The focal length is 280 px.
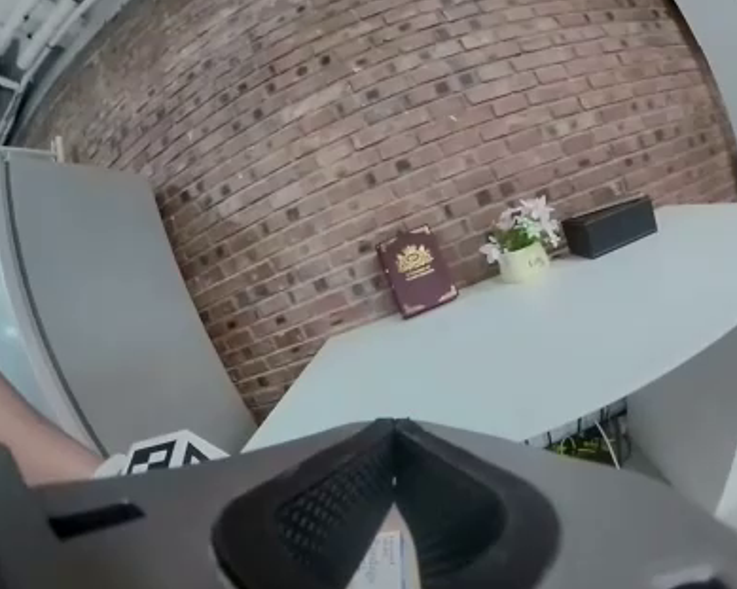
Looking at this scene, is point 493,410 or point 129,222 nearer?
point 493,410

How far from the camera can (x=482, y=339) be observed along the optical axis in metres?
0.47

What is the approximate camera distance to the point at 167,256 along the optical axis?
2.754ft

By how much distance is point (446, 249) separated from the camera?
0.81 metres

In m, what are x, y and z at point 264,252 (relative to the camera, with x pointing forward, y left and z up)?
(0.893, 0.337, 0.132)

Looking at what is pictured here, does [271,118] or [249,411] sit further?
[249,411]

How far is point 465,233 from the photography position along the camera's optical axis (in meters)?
0.79

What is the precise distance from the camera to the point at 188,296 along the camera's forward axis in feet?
2.89

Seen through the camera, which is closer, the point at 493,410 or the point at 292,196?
the point at 493,410

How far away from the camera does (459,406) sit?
0.33 metres

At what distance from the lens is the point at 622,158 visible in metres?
0.65

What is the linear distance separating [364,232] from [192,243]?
620mm

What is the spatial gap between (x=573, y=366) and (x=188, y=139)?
4.000 ft

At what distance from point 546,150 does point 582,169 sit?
0.441 ft

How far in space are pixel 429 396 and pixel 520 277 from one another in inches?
16.68

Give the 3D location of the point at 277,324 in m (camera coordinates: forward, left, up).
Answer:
(0.943, 0.305, -0.102)

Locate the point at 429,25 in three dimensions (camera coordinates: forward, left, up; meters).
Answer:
(0.657, -0.171, 0.828)

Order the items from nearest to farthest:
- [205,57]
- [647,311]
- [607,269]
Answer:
1. [647,311]
2. [607,269]
3. [205,57]

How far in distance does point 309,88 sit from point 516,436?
0.99m

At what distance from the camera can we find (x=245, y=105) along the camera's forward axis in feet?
2.60

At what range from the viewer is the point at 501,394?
1.032 ft

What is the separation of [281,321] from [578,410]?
864 millimetres

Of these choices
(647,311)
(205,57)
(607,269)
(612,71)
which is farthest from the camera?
(205,57)
